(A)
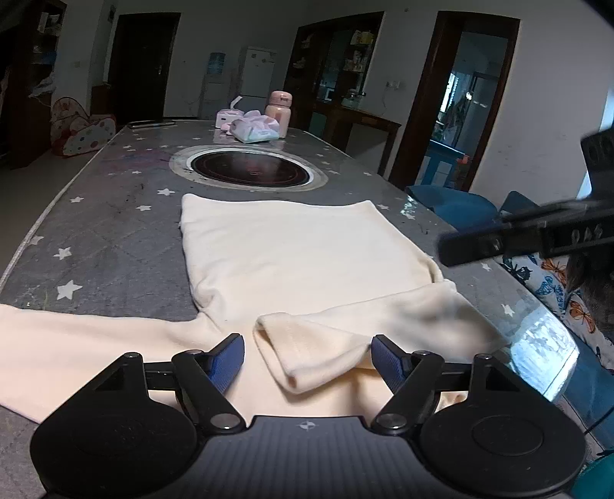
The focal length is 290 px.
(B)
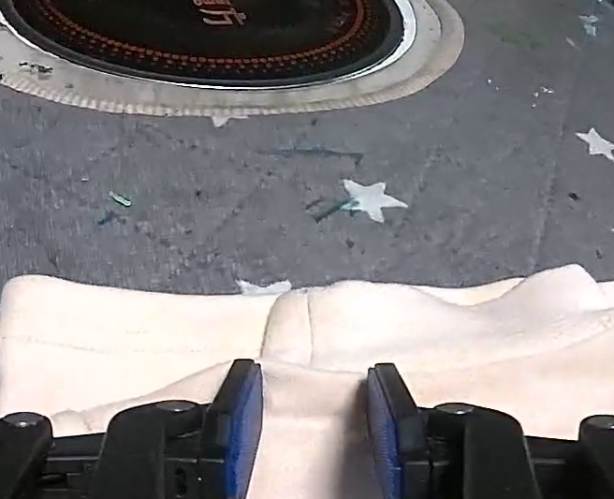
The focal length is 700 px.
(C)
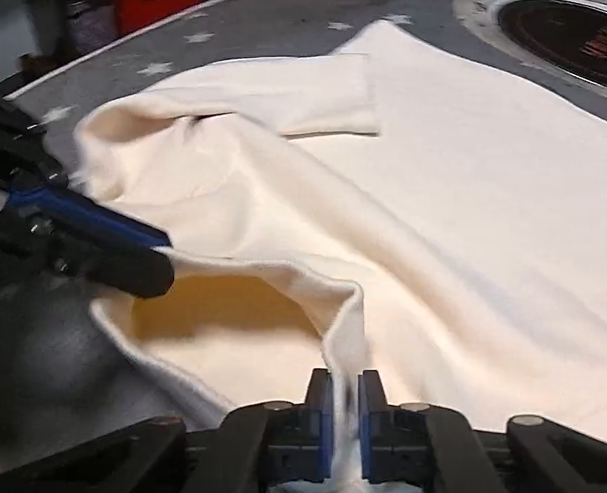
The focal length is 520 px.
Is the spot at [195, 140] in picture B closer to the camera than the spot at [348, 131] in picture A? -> Yep.
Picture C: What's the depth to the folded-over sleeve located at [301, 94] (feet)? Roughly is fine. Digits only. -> 1
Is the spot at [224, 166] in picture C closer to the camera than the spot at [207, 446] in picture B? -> Nope.
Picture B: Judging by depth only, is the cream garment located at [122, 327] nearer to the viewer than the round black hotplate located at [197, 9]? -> Yep.
